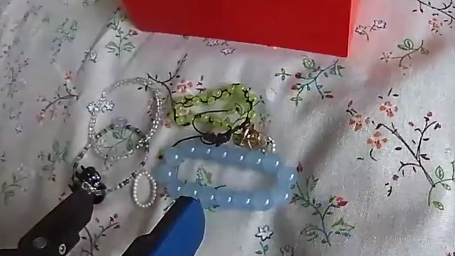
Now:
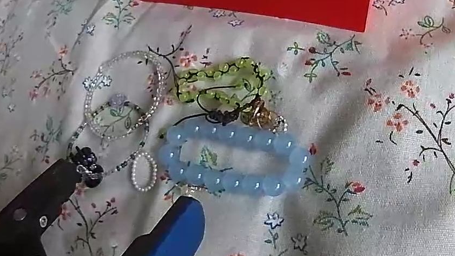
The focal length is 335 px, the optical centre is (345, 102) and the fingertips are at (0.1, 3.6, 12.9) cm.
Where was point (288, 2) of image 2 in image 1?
[275, 31]
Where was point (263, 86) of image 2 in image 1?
[252, 110]
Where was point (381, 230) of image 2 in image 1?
[362, 240]
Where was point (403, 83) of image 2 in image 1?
[382, 104]
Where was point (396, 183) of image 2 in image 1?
[377, 197]
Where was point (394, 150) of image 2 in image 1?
[374, 166]
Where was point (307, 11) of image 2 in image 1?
[293, 39]
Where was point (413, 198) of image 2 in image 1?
[392, 210]
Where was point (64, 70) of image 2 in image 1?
[69, 94]
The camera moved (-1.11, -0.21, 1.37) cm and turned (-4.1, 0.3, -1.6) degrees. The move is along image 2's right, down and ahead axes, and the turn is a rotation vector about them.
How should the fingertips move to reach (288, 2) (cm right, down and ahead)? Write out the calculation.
Same point in image 1: (275, 31)
Lens distortion: small
Corrected for the turn = (275, 31) rotated by (4.1, -0.3, 1.6) degrees = (274, 3)
Parallax in x = 274 - 288 = -14 px
Pixels from centre = 274 - 345 = -71 px
Depth = (focal length · move right - pixels from centre · move ahead) / parallax = (335 · (-1.11) - (-71) · 1.37) / (-14) = (-371.85 - (-97.27)) / (-14) = -274.58 / (-14) = 19.6 cm
Right of the camera ≈ -3.5 cm
Down from the camera ≈ -6.1 cm
From the fingertips = (right, down, depth) - fingertips = (-3.5, -6.1, 19.6) - (0.1, 3.6, 12.9) = (-3.6, -9.7, 6.7) cm
Between the fingers? no
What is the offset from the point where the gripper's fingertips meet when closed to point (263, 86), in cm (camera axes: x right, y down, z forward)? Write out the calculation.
Same point in image 1: (252, 110)
Lens distortion: small
Corrected for the turn = (252, 110) rotated by (4.1, -0.3, 1.6) degrees = (250, 83)
Parallax in x = 250 - 263 = -13 px
Pixels from centre = 250 - 345 = -95 px
Depth = (focal length · move right - pixels from centre · move ahead) / parallax = (335 · (-1.11) - (-95) · 1.37) / (-13) = (-371.85 - (-130.15)) / (-13) = -241.7 / (-13) = 18.6 cm
Right of the camera = (x - centre x) · depth / focal length = (263 - 345) · 18.6 / 335 = -4.6 cm
Down from the camera = (y - centre y) · depth / focal length = (86 - 102) · 18.6 / 335 = -0.9 cm
From the fingertips = (right, down, depth) - fingertips = (-4.6, -0.9, 18.6) - (0.1, 3.6, 12.9) = (-4.7, -4.5, 5.7) cm
Between the fingers? no
